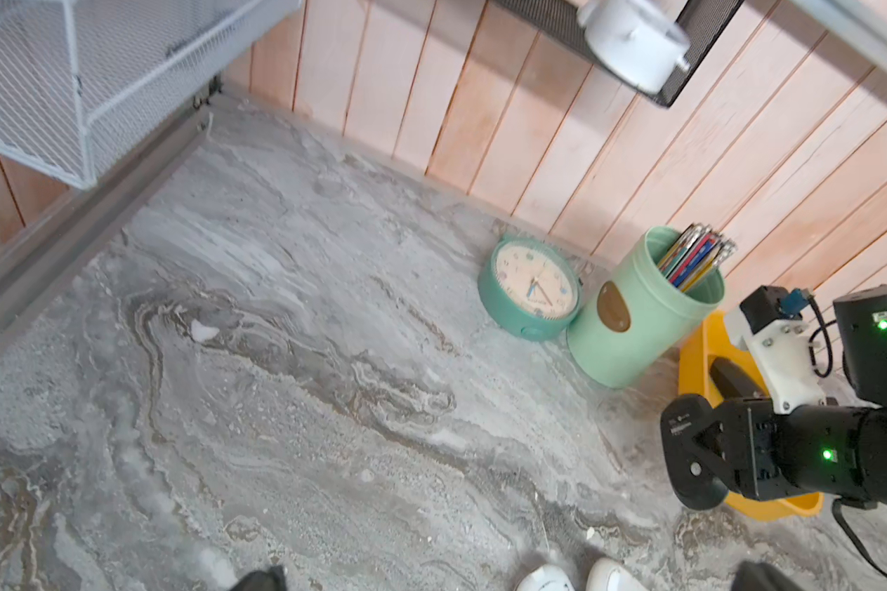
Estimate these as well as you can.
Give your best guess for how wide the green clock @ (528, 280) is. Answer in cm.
11.6 cm

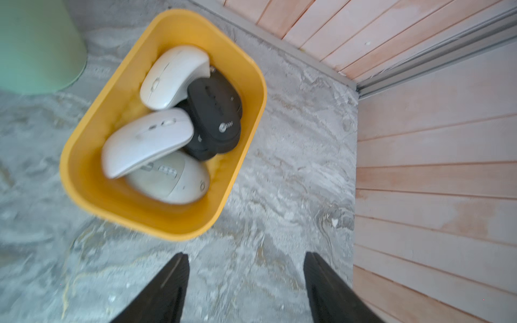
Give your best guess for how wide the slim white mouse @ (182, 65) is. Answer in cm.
5.4 cm

